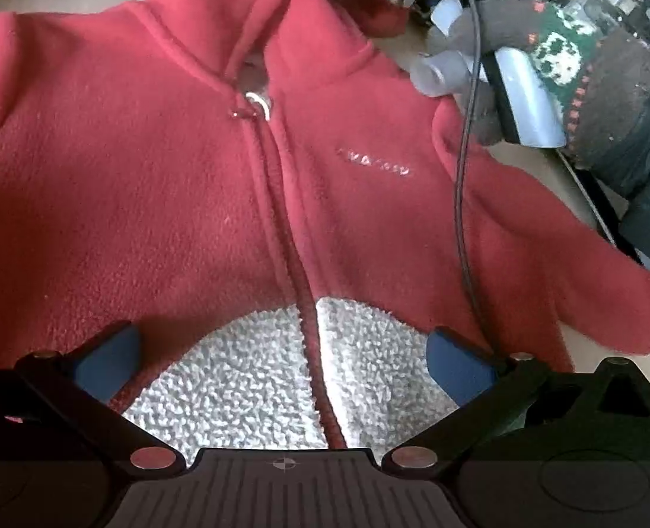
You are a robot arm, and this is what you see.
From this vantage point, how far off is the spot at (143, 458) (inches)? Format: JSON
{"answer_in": 2.4}
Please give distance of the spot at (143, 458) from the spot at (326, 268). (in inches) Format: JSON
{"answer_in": 5.2}
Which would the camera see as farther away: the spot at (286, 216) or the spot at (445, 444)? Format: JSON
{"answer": "spot at (286, 216)"}
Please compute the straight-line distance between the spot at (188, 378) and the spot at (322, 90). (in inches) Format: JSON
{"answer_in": 7.3}
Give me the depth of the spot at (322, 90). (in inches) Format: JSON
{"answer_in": 9.9}
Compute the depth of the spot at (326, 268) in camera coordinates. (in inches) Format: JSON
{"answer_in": 7.4}
